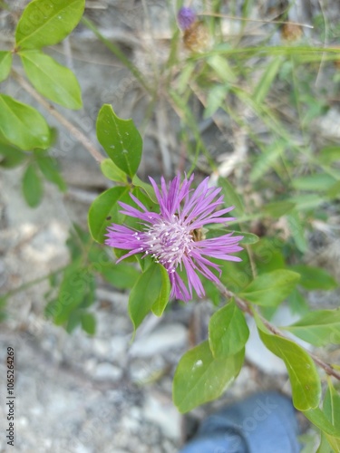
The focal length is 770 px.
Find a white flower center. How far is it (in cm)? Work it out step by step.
Location: (169, 242)
Edges: (152, 226), (181, 258)
Apparent size = sqrt((181 - 152)^2 + (258 - 226)^2) = 43 px
Actual size ≈ 1.7 cm
Distance = focal length * actual size / apparent size = 770 * 1.7 / 43 = 30.4 cm
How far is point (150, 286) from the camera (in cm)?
28.0
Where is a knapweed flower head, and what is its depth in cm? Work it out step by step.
Location: (179, 233)
Edges: (120, 204), (239, 260)
Apparent size = sqrt((239 - 120)^2 + (260 - 204)^2) = 132 px
Actual size ≈ 5.0 cm
Distance = focal length * actual size / apparent size = 770 * 5.0 / 132 = 29.2 cm
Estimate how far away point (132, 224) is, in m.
0.292
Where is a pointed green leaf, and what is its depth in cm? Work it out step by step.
Location: (296, 369)
Edges: (257, 317), (317, 405)
Apparent size = sqrt((317 - 257)^2 + (405 - 317)^2) = 107 px
Actual size ≈ 3.9 cm
Distance = focal length * actual size / apparent size = 770 * 3.9 / 107 = 28.1 cm
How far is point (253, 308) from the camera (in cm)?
30.3
